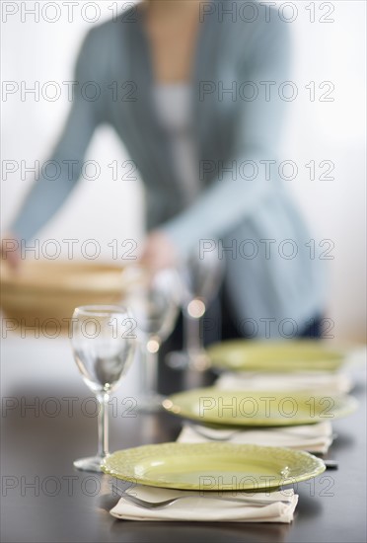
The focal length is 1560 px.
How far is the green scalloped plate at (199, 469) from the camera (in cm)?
179.0
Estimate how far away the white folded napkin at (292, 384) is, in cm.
236.7
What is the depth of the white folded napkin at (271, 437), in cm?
198.0
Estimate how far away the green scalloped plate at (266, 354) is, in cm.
256.9
